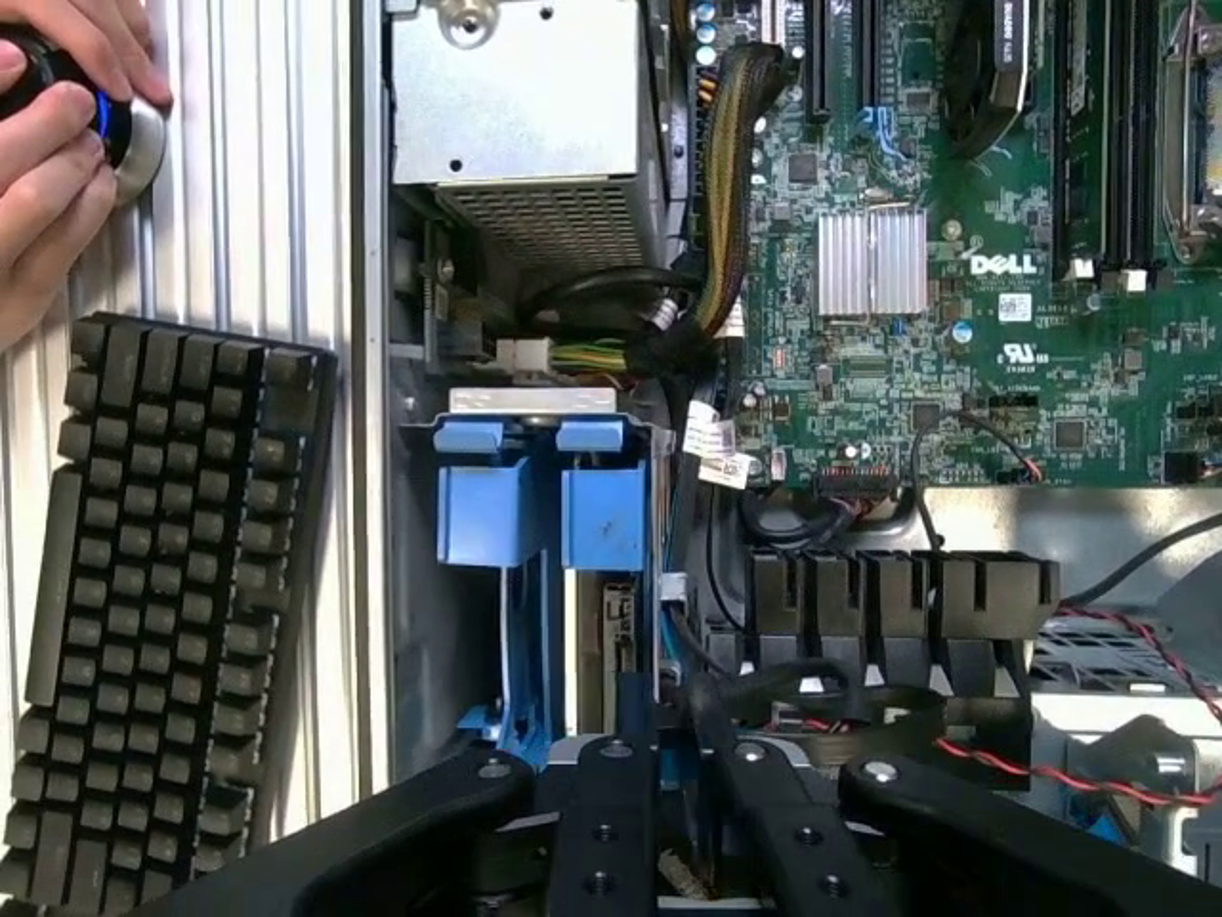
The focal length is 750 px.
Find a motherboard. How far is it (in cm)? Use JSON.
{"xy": [961, 253], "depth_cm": 31.6}
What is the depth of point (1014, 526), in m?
0.329
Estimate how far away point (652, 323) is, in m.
0.336
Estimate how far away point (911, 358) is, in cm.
32.0
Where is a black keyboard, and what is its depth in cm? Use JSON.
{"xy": [184, 511], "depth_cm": 34.8}
